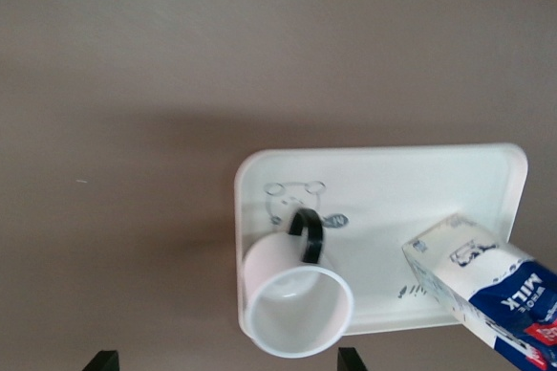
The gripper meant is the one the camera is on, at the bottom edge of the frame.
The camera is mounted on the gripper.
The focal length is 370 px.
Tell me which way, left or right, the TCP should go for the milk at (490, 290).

Right for the milk at (490, 290).

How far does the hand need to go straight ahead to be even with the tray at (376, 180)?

The tray at (376, 180) is 22.0 cm ahead.

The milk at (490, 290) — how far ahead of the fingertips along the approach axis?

13.9 cm ahead.

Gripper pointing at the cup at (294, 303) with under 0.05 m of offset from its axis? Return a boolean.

False

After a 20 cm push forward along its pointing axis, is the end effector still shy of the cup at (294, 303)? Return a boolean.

True

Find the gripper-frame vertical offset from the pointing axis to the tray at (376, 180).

It's 8.1 cm up.

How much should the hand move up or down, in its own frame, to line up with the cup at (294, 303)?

Go 5.5 cm down.

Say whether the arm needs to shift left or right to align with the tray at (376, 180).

The tray at (376, 180)? right.

